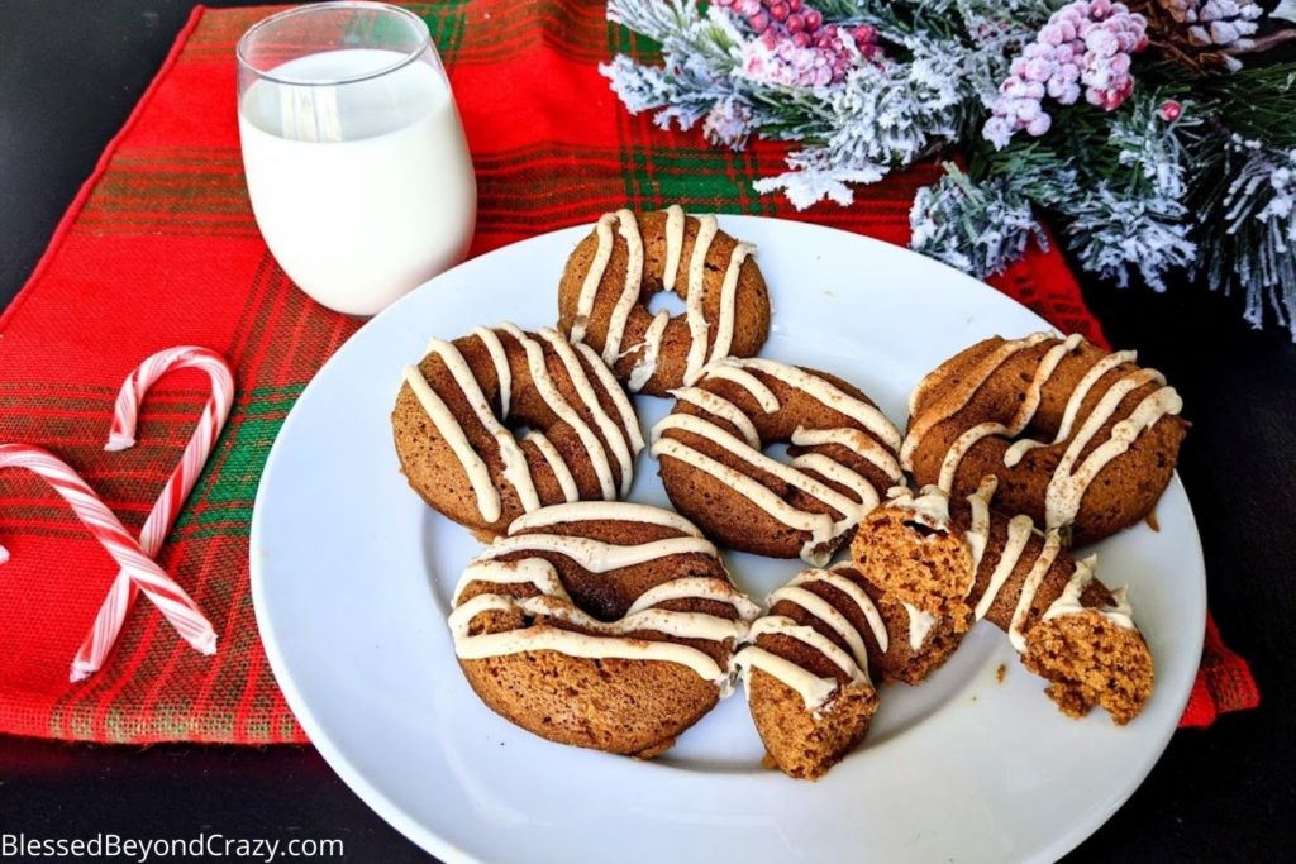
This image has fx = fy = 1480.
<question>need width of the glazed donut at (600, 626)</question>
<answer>7.7 cm</answer>
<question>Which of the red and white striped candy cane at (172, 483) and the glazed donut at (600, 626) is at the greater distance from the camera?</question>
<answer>the red and white striped candy cane</answer>
